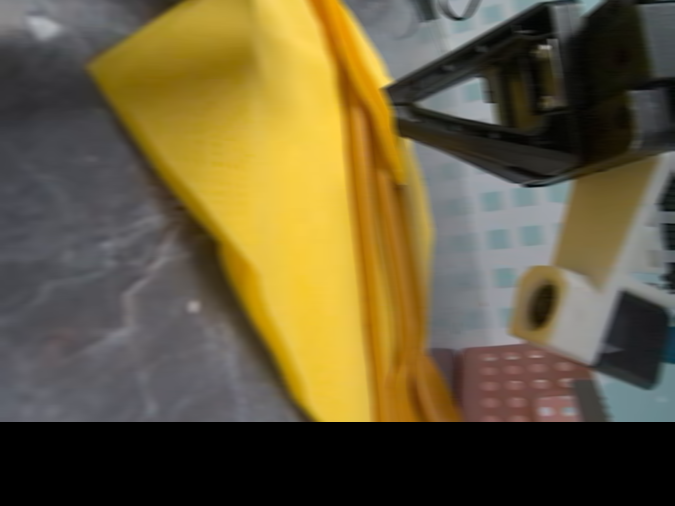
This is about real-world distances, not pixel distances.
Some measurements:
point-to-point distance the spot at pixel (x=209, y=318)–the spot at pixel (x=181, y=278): 1.0cm
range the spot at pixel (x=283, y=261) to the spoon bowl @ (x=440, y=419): 13.1cm
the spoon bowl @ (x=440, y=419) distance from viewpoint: 19.3cm
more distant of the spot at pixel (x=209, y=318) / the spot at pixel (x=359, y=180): the spot at pixel (x=359, y=180)
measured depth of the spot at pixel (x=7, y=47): 4.9cm
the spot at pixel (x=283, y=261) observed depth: 9.7cm
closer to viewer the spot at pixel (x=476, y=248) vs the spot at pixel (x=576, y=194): the spot at pixel (x=576, y=194)
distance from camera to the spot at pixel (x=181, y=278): 7.4cm
